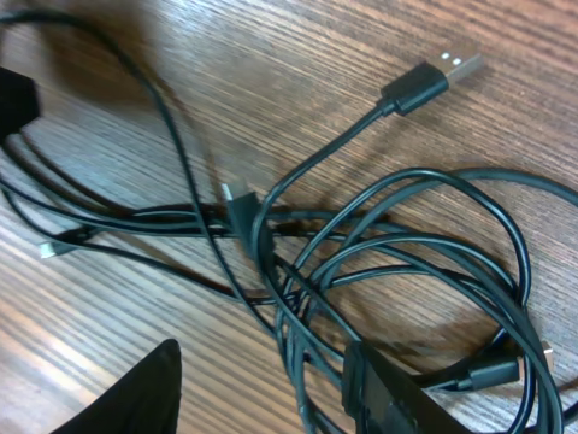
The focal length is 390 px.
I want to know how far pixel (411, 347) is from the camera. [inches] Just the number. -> 6.5
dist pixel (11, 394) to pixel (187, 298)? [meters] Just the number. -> 0.170
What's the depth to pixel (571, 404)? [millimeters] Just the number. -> 154
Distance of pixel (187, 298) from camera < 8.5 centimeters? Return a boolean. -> False
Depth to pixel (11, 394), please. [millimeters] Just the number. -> 250
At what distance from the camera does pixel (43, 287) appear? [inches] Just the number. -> 8.4
